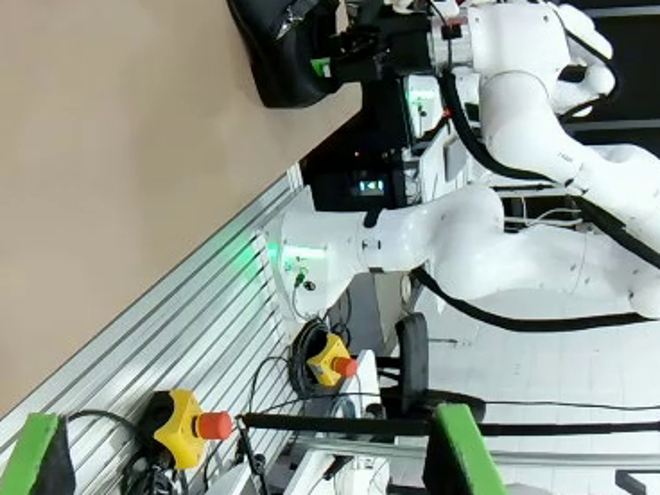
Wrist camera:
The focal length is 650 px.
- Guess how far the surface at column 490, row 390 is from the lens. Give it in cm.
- 380.7cm
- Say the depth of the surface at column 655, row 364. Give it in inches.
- 145.1in
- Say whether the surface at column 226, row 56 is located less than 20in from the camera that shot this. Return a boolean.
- false
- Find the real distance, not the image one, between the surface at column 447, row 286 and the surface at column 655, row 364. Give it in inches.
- 128.5in
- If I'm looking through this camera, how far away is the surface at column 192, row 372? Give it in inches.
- 35.6in
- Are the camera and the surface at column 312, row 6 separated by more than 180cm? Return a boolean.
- false
